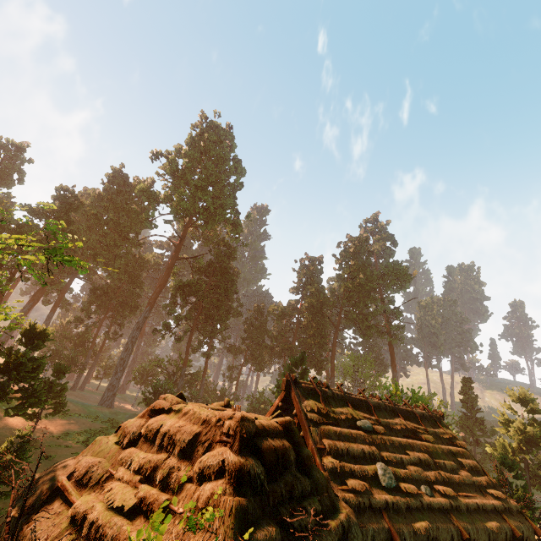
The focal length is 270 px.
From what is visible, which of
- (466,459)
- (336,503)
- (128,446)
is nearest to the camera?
(128,446)

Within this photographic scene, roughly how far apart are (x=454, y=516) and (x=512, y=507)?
16.8 feet

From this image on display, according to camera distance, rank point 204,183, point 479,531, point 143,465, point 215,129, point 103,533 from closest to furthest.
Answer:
point 103,533 < point 143,465 < point 479,531 < point 204,183 < point 215,129

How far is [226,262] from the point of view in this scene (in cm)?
4859

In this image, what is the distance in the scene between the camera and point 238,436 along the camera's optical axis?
621 cm

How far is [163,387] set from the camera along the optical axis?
3166 centimetres

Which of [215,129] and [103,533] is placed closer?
[103,533]

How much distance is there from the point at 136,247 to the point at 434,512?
49130 millimetres

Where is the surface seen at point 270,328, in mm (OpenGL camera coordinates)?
(-123, -16817, -78562)

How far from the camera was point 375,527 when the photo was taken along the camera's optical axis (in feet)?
30.0

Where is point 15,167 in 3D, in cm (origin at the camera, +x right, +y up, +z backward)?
(-3786, 1526, -4019)

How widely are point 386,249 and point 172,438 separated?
237 feet

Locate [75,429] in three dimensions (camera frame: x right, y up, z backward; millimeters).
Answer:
(-19280, -15767, -26766)

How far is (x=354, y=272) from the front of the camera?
190 feet

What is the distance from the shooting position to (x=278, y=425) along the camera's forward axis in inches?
313

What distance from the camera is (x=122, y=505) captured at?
5637mm

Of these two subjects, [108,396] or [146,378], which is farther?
[146,378]

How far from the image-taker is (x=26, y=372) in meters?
19.1

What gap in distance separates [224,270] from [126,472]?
42.6 metres

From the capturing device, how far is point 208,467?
5.65 m

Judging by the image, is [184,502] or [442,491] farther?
[442,491]

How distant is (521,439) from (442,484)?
2861 centimetres

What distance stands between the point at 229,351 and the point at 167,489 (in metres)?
51.5
